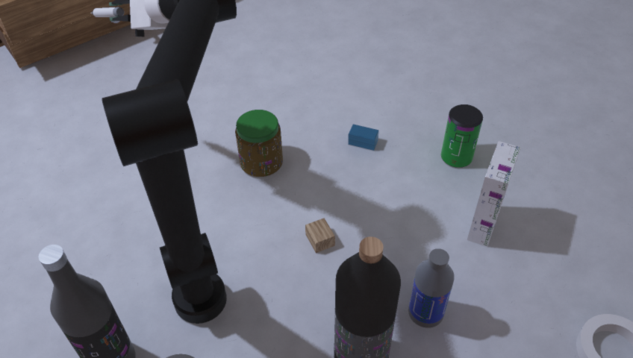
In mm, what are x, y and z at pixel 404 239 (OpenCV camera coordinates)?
(164, 113, 1173)

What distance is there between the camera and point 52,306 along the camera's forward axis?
0.858 metres

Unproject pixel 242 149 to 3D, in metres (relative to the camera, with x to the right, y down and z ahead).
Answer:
(-0.144, -0.058, 1.226)

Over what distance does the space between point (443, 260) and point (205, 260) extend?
363mm

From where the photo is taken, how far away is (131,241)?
117.7 cm

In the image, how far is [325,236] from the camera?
44.84 inches

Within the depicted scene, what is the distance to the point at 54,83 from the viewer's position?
148.3 centimetres

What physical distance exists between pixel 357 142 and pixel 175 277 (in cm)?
52.3

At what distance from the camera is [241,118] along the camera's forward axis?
1230 millimetres

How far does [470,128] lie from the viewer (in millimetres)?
1201

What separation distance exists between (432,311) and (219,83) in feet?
2.501

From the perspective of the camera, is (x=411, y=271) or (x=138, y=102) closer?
(x=138, y=102)

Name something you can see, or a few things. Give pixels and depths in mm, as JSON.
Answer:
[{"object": "box", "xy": [493, 192], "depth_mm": 1053}]

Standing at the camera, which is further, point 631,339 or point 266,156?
point 266,156

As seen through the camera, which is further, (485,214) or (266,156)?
(266,156)

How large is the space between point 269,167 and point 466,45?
0.635 m

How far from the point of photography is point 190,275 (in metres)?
0.968

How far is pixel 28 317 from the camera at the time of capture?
3.522 ft
